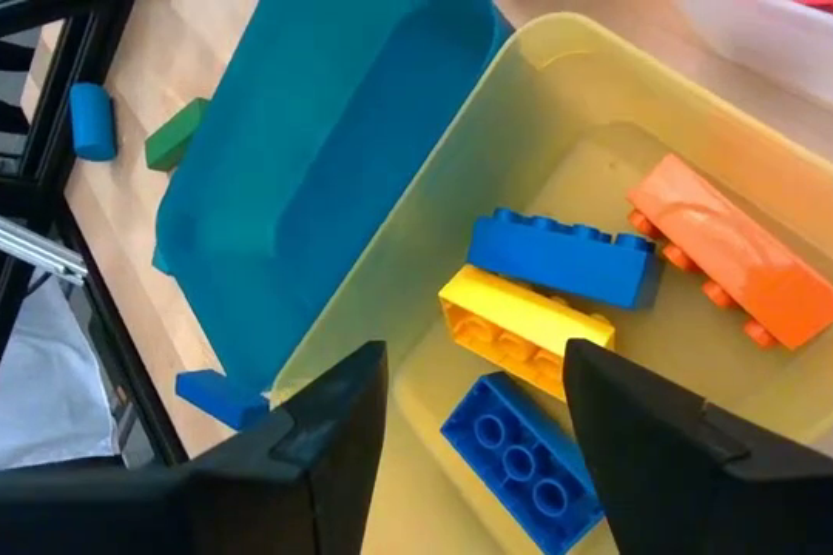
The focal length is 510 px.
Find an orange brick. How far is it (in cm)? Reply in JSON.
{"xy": [730, 245], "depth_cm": 14.3}
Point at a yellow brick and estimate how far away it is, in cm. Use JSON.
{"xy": [522, 322], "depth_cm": 17.8}
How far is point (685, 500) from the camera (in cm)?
6.9
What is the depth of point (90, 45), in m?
0.43
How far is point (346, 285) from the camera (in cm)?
18.5
